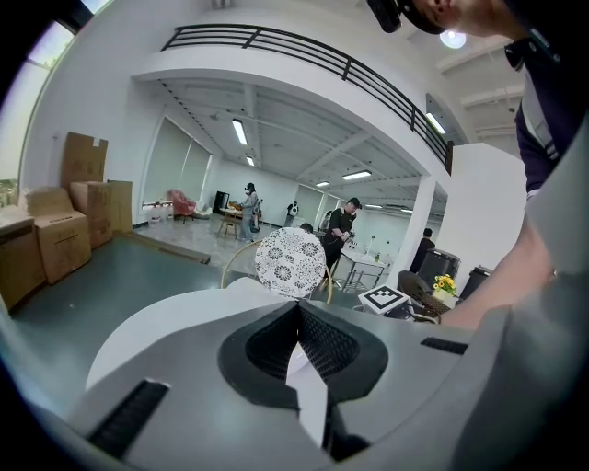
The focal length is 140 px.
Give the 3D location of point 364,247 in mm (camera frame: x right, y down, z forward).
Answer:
(2634, 497, 4940)

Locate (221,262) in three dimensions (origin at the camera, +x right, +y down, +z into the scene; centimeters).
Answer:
(-120.5, 45.4, 208.9)

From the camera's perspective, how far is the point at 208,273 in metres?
1.33

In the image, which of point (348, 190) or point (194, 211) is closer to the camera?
point (194, 211)

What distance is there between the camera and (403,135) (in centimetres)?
148.3

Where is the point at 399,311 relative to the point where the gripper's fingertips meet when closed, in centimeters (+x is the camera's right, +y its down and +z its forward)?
(16.1, 7.1, 6.7)

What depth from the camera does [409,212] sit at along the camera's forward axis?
405.0 centimetres

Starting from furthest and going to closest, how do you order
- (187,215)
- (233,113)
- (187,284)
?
(187,215)
(233,113)
(187,284)

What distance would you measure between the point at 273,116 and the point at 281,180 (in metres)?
2.51

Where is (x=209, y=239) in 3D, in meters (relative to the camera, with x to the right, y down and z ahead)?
(-1.880, 0.105, 2.763)

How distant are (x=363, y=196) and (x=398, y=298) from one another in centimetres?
505.9

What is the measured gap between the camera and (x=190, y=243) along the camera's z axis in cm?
226.9

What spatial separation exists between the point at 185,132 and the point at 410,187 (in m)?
6.08

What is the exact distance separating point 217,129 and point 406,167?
4.74m

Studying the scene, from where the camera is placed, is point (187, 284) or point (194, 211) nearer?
point (187, 284)

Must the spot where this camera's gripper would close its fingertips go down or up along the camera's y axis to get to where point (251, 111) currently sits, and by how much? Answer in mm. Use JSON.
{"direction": "up", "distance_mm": 2217}

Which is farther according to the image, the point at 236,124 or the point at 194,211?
the point at 194,211

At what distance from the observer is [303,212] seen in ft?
15.65

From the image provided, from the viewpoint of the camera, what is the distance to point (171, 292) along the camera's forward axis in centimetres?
86.9

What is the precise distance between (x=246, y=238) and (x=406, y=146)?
3719 mm

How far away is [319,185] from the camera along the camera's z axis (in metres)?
4.54

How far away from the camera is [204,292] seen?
1.003ft

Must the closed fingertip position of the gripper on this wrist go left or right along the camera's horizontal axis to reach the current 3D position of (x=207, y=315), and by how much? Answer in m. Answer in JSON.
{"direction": "left", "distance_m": 0.201}

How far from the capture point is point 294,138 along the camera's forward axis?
2.88 meters

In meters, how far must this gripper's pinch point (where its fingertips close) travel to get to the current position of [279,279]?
0.68

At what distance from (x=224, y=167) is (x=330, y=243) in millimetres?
4509

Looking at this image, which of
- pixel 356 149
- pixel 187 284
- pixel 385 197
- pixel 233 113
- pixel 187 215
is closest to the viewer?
pixel 187 284
